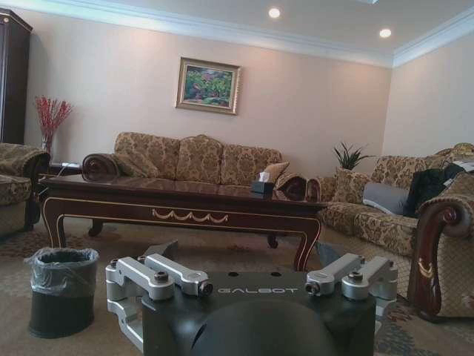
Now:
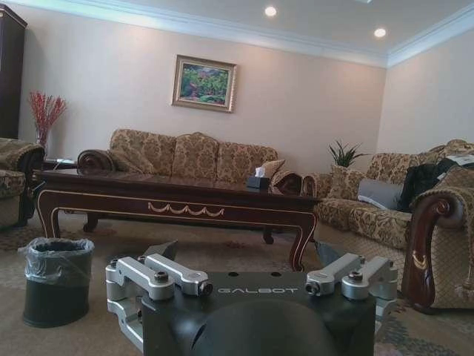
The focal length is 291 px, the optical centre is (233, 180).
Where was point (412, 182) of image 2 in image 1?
[418, 187]
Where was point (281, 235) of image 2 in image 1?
[285, 238]
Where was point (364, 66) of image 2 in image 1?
[369, 66]
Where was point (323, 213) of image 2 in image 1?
[327, 218]
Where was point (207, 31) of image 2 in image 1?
[210, 33]
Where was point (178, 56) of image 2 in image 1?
[182, 59]
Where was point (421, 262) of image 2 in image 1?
[427, 270]
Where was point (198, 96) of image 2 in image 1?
[202, 99]
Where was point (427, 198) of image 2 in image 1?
[433, 205]
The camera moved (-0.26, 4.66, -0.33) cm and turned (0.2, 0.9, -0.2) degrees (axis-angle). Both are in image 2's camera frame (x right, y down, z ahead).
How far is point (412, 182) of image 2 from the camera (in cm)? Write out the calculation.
In image 1: (418, 187)
Lens distortion: small
Corrected for the turn = (418, 187) rotated by (-0.2, -0.9, 0.2) degrees = (412, 189)
Shift in y = 189 - 182 = 7 px, too small to triangulate
Estimated depth ~ 202.6 cm
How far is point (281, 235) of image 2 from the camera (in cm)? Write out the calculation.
In image 1: (285, 238)
Lens distortion: small
Corrected for the turn = (285, 238) rotated by (-0.2, -0.9, 0.2) degrees = (280, 239)
Shift in y = 239 - 235 = 4 px, too small to triangulate
Estimated depth ~ 302.3 cm
